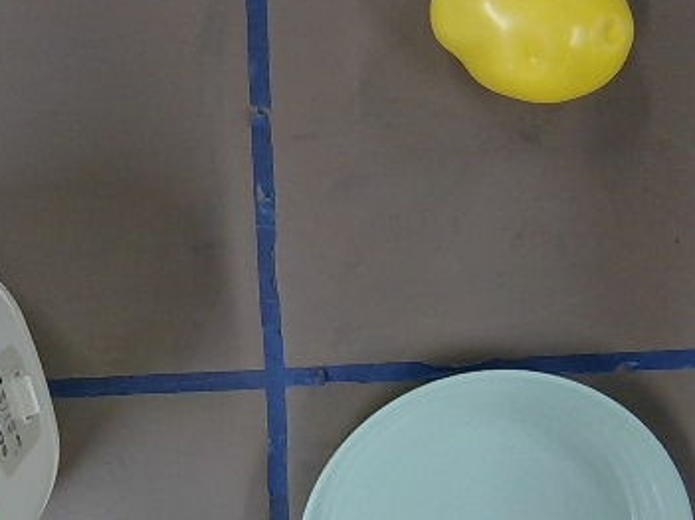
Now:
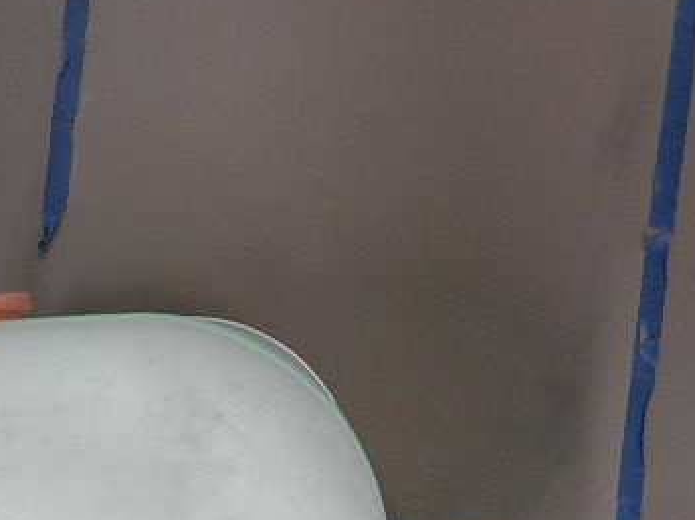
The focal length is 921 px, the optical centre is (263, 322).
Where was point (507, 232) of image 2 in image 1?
[138, 128]
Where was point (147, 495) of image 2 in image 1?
out of view
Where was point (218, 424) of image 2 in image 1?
out of view
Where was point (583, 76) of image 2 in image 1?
out of view
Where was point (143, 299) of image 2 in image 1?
out of view
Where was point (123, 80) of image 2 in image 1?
out of view
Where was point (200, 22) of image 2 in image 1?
out of view
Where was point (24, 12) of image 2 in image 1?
out of view
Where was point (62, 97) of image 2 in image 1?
out of view
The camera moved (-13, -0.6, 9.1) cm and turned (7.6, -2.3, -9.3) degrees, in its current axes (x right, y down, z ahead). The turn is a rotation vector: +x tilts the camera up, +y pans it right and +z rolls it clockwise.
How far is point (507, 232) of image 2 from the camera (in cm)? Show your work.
In image 1: (138, 128)
Lens distortion: small
With the camera's turn undone = (138, 128) rotated by (-7.6, 2.3, 9.3) degrees = (200, 239)
Parallax in x = 200 - 507 = -307 px
Pixels from centre = 200 - 263 = -63 px
Depth = (focal length · move right - pixels from centre · move ahead) / parallax = (921 · (-13) - (-63) · 9.1) / (-307) = (-11973 - (-573.3)) / (-307) = -11399.7 / (-307) = 37.1 cm
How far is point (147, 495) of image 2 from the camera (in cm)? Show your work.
In image 1: out of view, so can't triangulate
Estimated depth ≈ 18.9 cm
